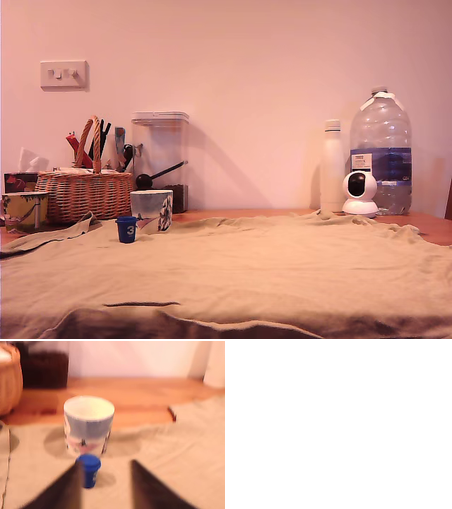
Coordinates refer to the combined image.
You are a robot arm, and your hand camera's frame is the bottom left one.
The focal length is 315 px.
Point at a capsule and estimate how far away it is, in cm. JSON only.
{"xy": [88, 470], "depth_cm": 42.5}
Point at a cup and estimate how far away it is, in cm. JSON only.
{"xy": [88, 424], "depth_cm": 47.5}
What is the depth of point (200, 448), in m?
0.569
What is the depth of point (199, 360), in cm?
93.3
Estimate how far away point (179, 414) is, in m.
0.674
